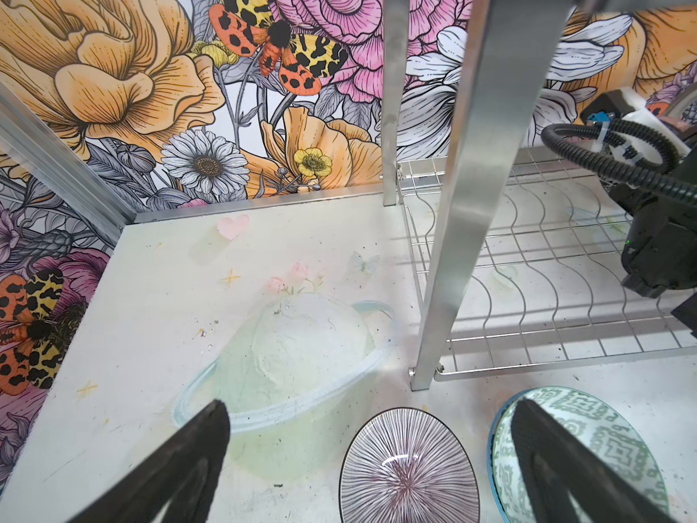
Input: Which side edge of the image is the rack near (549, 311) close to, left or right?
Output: right
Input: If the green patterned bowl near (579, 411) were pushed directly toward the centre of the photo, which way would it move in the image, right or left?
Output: left
